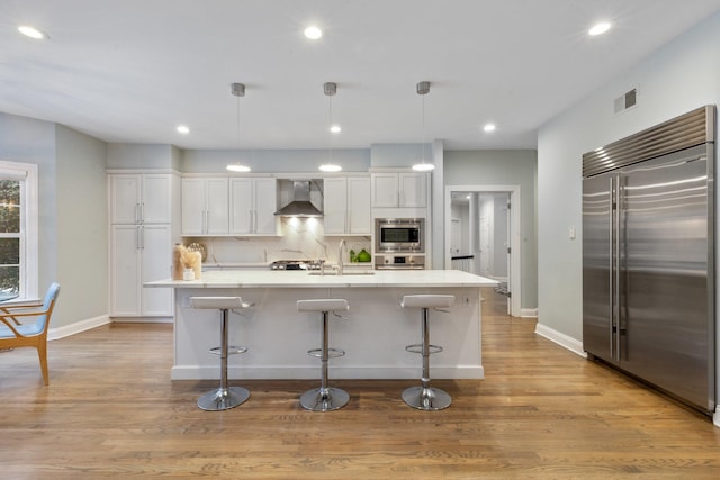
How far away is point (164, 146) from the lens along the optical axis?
5090 mm

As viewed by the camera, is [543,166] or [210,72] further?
[543,166]

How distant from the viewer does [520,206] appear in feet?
17.5

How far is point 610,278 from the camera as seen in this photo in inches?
119

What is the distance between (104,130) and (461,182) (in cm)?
504

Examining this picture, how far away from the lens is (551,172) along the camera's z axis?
408 centimetres

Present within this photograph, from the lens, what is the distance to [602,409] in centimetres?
247

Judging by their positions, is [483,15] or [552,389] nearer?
[483,15]

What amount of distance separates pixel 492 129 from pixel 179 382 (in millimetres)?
4461

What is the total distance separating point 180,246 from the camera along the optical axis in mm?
2854

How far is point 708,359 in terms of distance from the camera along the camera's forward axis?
7.34 feet

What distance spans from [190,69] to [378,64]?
1585 millimetres

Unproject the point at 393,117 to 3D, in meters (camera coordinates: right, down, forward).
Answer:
(0.39, -1.44, 4.04)

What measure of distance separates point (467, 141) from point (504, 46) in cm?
242

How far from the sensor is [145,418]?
237cm

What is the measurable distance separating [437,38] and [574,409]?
2840mm

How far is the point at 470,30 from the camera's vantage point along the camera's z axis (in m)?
2.38

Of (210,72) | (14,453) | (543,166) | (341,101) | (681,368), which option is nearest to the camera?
(14,453)

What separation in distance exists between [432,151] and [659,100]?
272 centimetres

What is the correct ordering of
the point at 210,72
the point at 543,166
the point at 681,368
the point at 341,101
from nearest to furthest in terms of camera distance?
the point at 681,368, the point at 210,72, the point at 341,101, the point at 543,166

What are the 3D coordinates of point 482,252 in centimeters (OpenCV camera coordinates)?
(325, 33, 920)

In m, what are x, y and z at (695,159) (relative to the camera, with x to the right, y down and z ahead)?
(2.23, -0.54, 2.29)

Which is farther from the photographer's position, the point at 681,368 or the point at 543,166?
the point at 543,166
